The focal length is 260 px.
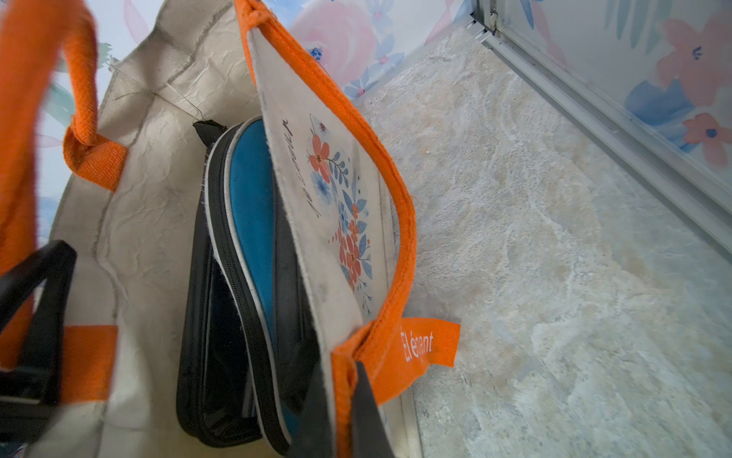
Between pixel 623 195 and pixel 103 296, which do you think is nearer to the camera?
pixel 103 296

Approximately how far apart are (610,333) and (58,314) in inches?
15.72

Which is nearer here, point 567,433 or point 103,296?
point 103,296

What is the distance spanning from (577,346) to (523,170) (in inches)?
6.92

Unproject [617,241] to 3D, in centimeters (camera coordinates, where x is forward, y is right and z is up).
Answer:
(23.9, 24.8, -1.0)

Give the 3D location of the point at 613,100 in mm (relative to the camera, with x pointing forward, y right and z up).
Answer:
(271, 277, 127)

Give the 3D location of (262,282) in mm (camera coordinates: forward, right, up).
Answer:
(169, -58, -33)

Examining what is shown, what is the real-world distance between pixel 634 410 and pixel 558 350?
0.178 ft

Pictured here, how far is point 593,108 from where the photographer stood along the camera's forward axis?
0.296 metres

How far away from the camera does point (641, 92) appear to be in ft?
0.793

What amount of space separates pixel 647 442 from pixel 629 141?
25.7cm

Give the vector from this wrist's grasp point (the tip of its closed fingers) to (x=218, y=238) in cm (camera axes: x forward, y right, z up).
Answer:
(7.7, -9.0, 4.5)

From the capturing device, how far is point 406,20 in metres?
0.361

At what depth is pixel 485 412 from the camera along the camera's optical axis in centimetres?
24.2

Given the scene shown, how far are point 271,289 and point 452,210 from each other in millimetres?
240

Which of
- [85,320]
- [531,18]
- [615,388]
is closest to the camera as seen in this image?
[85,320]

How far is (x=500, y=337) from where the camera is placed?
0.255m

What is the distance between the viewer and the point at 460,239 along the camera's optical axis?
303mm

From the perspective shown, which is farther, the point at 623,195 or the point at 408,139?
the point at 408,139

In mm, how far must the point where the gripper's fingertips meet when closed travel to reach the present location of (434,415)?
223

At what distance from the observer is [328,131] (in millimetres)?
159

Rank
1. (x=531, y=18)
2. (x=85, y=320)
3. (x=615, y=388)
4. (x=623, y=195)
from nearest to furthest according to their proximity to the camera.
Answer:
(x=85, y=320) < (x=615, y=388) < (x=623, y=195) < (x=531, y=18)

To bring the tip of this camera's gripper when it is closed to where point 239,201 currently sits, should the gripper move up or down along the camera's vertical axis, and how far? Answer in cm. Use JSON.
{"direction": "up", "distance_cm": 6.8}

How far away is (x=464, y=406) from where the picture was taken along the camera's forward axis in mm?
250

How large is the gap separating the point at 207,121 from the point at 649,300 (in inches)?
16.16

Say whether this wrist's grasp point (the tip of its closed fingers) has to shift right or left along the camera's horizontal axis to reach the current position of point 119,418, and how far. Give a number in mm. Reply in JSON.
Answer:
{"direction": "left", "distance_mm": 135}

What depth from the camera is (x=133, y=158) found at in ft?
0.692
